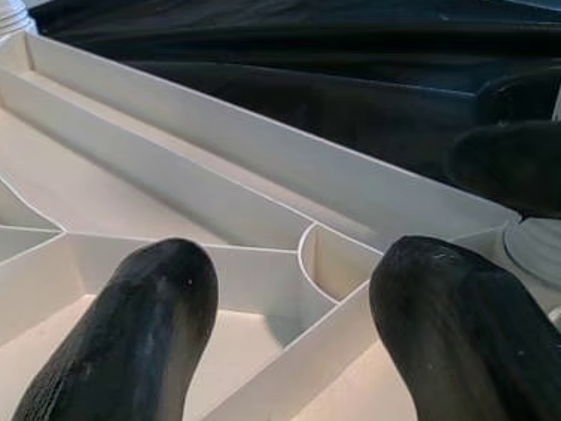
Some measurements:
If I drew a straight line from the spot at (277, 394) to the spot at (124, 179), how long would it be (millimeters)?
180mm
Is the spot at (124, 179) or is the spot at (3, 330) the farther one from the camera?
The spot at (124, 179)
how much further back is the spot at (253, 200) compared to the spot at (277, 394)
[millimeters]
73mm
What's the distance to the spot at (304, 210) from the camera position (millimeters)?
265mm
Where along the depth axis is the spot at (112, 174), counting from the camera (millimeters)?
320mm
